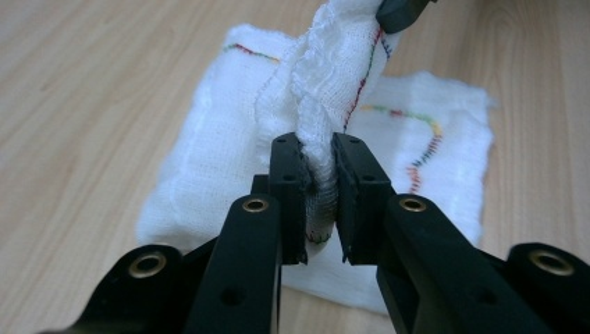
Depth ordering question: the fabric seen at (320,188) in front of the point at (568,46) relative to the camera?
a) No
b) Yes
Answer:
b
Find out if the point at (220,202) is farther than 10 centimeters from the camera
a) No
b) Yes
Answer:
b
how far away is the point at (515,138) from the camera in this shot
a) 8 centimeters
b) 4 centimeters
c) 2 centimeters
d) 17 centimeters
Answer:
d
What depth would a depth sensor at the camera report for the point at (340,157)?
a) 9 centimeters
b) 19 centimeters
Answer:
a
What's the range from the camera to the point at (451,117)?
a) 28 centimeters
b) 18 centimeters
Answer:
b
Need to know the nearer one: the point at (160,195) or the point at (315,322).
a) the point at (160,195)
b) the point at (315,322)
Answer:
b
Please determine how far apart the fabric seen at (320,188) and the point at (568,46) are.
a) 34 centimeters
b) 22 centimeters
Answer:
b
